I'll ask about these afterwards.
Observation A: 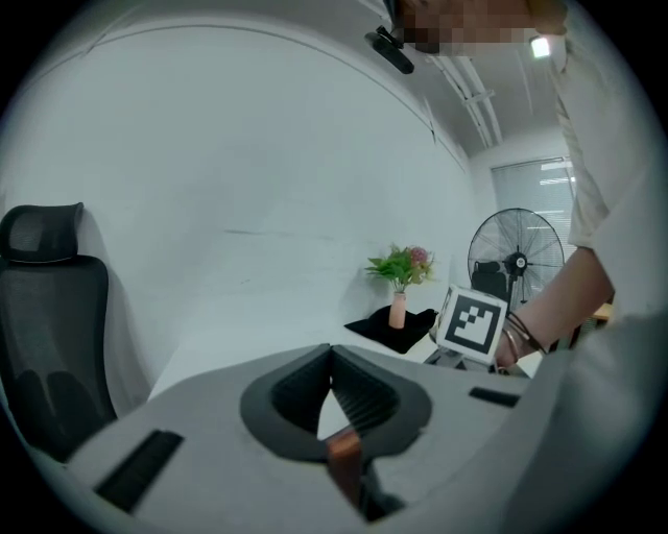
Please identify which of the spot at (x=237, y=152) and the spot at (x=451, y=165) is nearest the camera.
The spot at (x=237, y=152).
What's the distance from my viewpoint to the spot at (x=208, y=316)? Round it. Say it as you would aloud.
Thirteen inches.
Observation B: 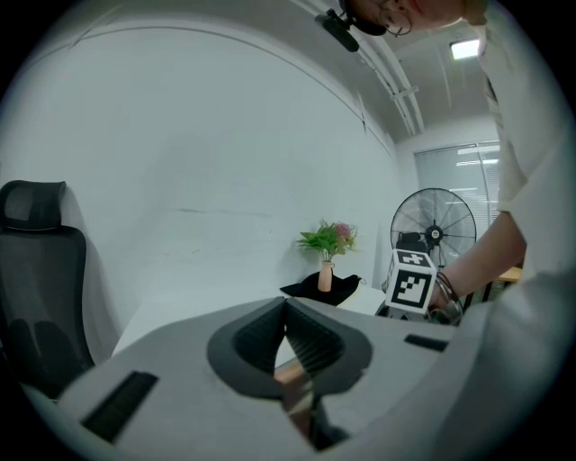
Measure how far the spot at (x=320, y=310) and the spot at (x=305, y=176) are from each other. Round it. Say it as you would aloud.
Twenty-five inches.
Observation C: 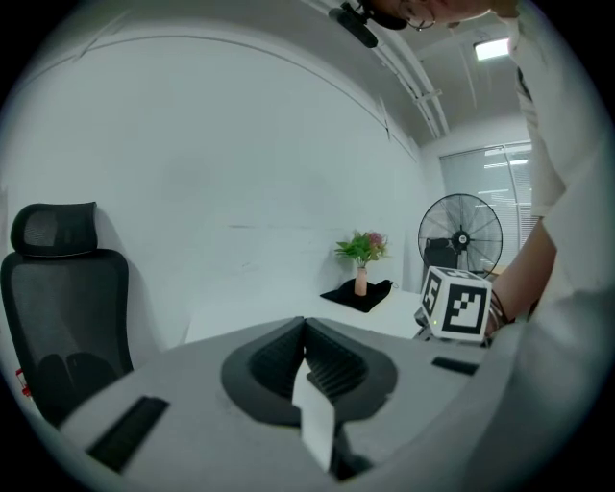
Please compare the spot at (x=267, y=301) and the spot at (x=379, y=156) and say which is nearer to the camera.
The spot at (x=267, y=301).
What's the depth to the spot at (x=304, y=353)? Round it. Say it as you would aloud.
Four inches.
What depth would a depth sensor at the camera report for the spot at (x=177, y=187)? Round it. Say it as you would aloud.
Fourteen inches.
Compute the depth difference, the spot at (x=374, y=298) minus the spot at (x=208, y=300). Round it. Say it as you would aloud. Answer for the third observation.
Seven inches.
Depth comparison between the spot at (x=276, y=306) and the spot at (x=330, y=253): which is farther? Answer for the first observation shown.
The spot at (x=330, y=253).
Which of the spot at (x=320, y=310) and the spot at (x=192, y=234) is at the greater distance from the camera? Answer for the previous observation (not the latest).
The spot at (x=192, y=234).
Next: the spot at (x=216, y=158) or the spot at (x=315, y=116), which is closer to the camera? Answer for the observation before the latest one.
The spot at (x=216, y=158).
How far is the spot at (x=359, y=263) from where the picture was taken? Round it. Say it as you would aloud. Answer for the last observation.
Twenty-seven inches.
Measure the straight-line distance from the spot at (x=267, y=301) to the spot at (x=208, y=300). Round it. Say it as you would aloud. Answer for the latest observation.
Eight inches.
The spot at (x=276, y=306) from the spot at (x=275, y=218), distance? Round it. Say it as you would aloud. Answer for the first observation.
Ten inches.
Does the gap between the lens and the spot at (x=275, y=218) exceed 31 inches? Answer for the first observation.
No.
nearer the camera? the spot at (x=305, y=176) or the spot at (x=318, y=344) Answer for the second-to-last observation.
The spot at (x=318, y=344).
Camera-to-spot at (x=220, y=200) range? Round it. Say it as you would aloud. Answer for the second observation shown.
Seventeen inches.
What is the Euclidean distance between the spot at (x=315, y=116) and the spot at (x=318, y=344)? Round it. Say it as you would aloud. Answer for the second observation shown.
Thirty-nine inches.
